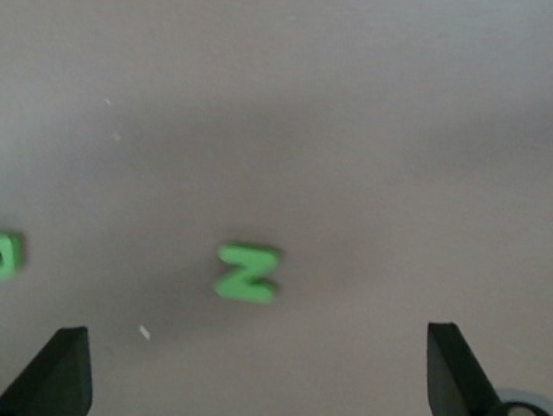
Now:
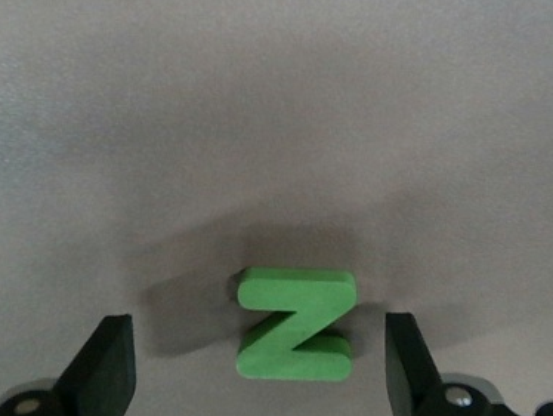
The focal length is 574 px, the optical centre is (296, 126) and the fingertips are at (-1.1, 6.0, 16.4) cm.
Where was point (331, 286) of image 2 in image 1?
[264, 255]
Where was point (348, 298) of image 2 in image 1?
[272, 261]
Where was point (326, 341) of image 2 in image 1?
[260, 282]
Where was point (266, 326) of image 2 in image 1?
[232, 271]
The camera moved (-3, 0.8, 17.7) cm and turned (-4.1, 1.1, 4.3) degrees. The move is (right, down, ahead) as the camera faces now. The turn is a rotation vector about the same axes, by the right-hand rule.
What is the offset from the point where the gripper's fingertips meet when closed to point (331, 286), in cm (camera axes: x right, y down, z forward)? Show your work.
Match in image 1: (264, 255)
Lens distortion: small
Without the rotation = (264, 255) rotated by (4.1, -1.1, -4.3) degrees = (262, 215)
Shift in y = 215 - 286 = -71 px
Pixels from centre = 215 - 126 = 89 px
Depth = (focal length * move down - pixels from centre * move ahead) / shift = (574 * 0.8 - 89 * 17.7) / (-71) = (459.2 - 1575.3) / (-71) = -1116.1 / (-71) = 15.7 cm
Right of the camera = (x - centre x) * depth / focal length = (331 - 296) * 15.7 / 574 = 1.0 cm
Down from the camera = (y - centre y) * depth / focal length = (286 - 126) * 15.7 / 574 = 4.4 cm
From the fingertips = (right, down, depth) - fingertips = (1.0, 4.4, 15.7) - (-1.1, 6.0, 16.4) = (2.1, -1.6, -0.7) cm
Between the fingers? maybe
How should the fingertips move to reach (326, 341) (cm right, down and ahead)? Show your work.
Match in image 1: (260, 282)
Lens distortion: small
Without the rotation = (260, 282) rotated by (4.1, -1.1, -4.3) degrees = (260, 241)
Shift in y = 241 - 341 = -100 px
Pixels from centre = 241 - 126 = 115 px
Depth = (focal length * move down - pixels from centre * move ahead) / shift = (574 * 0.8 - 115 * 17.7) / (-100) = (459.2 - 2035.5) / (-100) = -1576.3 / (-100) = 15.8 cm
Right of the camera = (x - centre x) * depth / focal length = (326 - 296) * 15.8 / 574 = 0.8 cm
Down from the camera = (y - centre y) * depth / focal length = (341 - 126) * 15.8 / 574 = 5.9 cm
From the fingertips = (right, down, depth) - fingertips = (0.8, 5.9, 15.8) - (-1.1, 6.0, 16.4) = (1.9, -0.1, -0.6) cm
Between the fingers? yes
